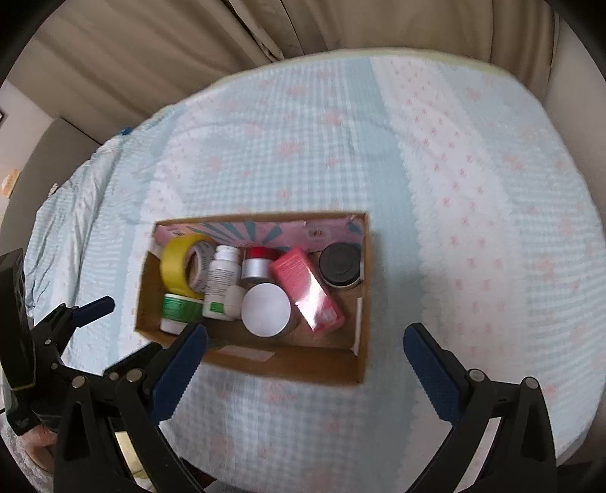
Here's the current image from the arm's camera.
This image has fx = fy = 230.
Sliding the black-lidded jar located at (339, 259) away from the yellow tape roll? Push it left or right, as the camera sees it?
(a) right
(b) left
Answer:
a
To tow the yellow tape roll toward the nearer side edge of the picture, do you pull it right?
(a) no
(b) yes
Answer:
a
